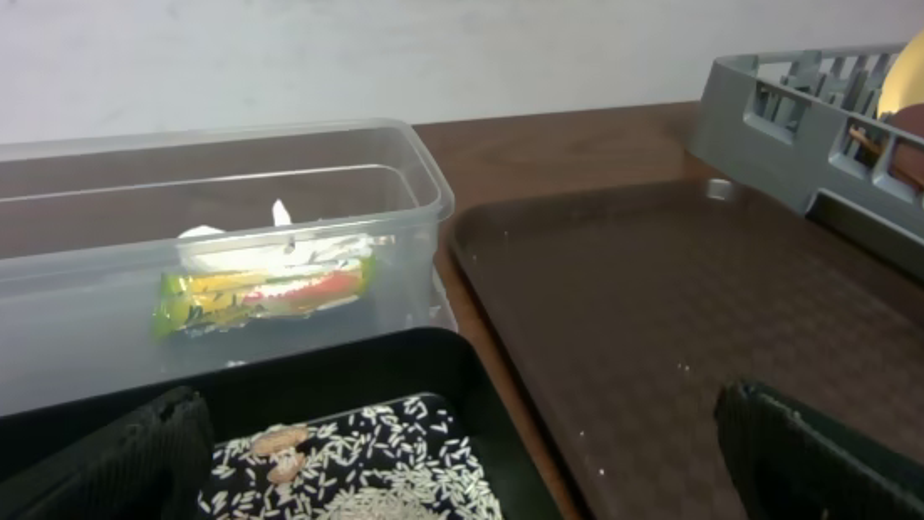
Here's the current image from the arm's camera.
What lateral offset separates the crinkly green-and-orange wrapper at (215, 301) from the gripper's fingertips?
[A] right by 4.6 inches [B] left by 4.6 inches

B

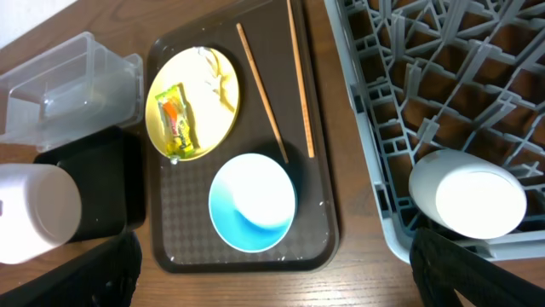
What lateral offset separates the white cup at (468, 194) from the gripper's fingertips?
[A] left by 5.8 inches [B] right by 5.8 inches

B

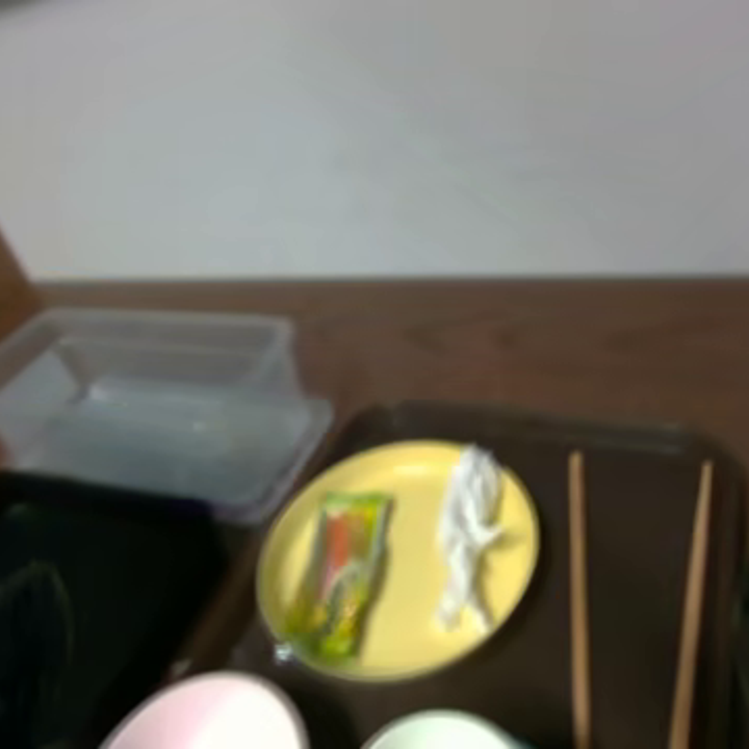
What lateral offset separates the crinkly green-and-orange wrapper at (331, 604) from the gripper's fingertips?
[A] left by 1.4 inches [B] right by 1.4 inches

A

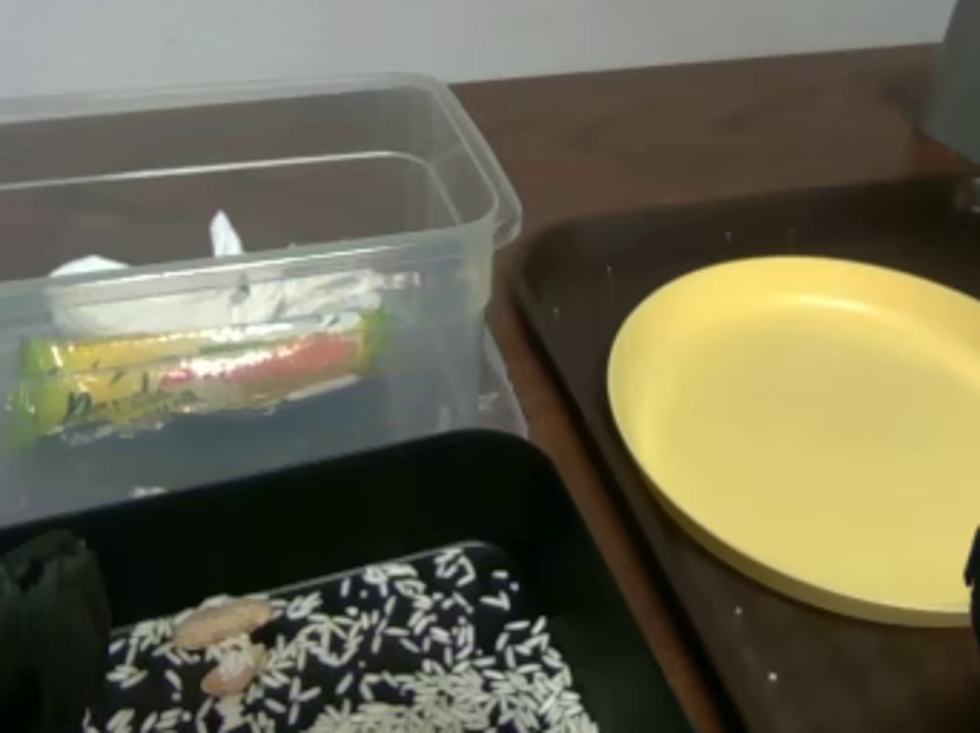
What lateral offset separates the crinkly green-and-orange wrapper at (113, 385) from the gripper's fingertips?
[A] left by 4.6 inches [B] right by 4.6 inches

A

